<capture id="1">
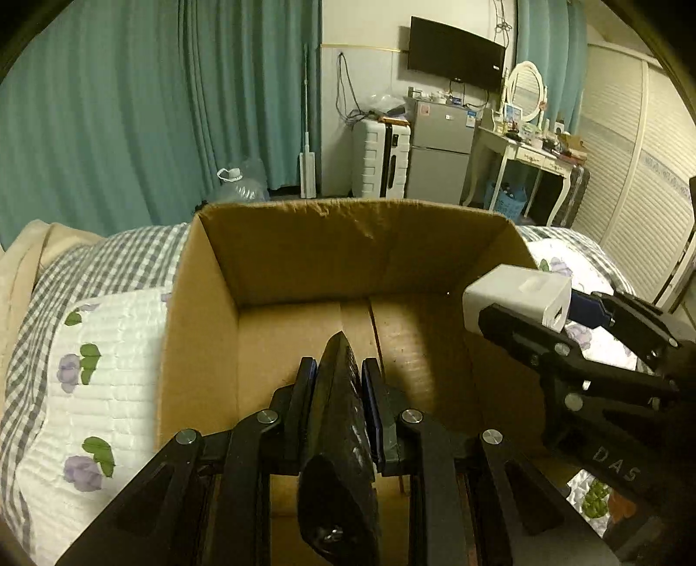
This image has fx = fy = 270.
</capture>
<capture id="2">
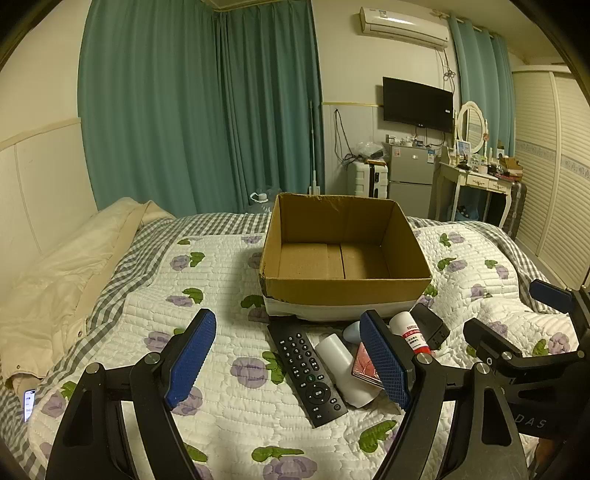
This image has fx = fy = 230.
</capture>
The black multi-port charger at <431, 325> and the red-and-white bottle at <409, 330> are 1.6 inches apart.
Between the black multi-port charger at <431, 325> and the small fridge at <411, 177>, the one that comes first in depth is the black multi-port charger.
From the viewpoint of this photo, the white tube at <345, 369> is 9.4 inches away.
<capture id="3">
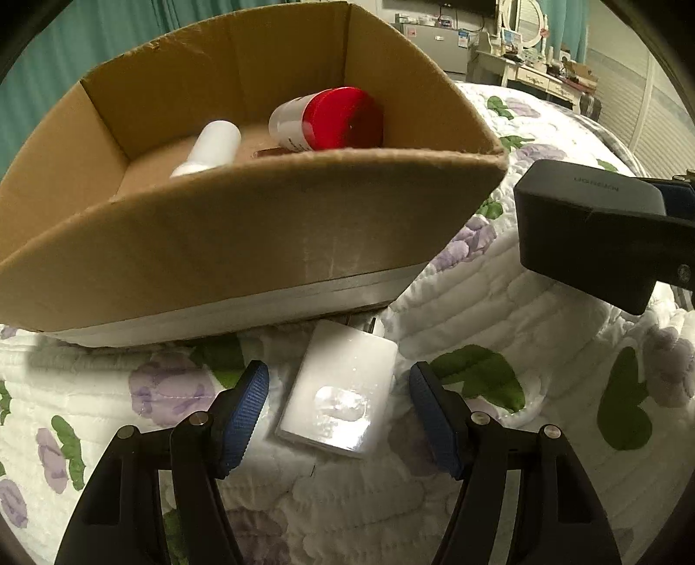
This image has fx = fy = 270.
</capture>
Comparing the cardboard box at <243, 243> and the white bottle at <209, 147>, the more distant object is the white bottle.
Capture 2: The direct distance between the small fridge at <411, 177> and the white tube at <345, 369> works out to 70.5 inches.
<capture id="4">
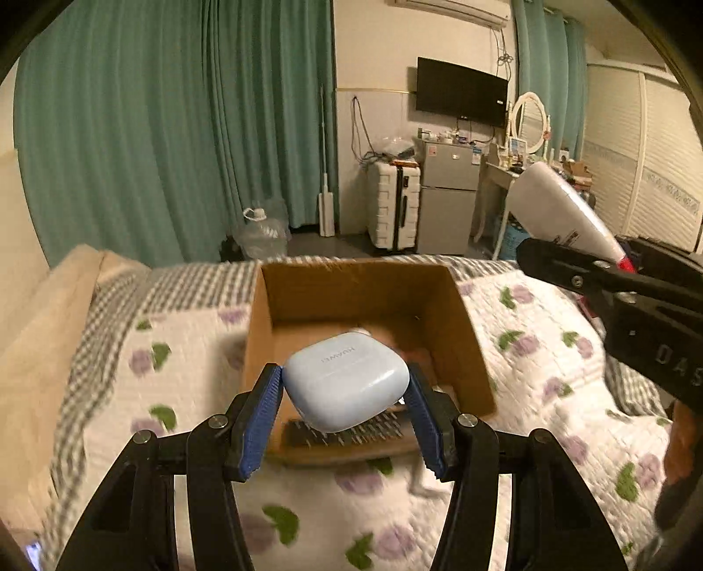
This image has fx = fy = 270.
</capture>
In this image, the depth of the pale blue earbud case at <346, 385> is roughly 3.8 inches.
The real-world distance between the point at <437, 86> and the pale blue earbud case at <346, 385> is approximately 82.5 inches.
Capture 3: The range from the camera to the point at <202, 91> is 5.6 inches.
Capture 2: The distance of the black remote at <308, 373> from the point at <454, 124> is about 93.9 inches.
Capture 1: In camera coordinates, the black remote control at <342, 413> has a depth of 3.0 inches.
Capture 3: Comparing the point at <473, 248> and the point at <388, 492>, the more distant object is the point at <473, 248>.
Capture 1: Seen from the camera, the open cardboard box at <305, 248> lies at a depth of 6.7 inches.
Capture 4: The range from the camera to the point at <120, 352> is 12.1 inches.
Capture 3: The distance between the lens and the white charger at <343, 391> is 4.0 inches.
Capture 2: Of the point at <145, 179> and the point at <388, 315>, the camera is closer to the point at <388, 315>.
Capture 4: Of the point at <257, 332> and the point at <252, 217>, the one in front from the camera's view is the point at <257, 332>.
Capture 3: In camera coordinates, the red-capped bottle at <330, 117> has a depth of 3.7 inches.
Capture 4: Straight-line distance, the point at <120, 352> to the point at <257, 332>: 10.6 inches.
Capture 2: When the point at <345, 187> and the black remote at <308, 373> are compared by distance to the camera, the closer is the black remote at <308, 373>.
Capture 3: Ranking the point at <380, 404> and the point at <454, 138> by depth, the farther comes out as the point at <380, 404>.
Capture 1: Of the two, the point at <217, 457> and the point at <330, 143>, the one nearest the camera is the point at <217, 457>.
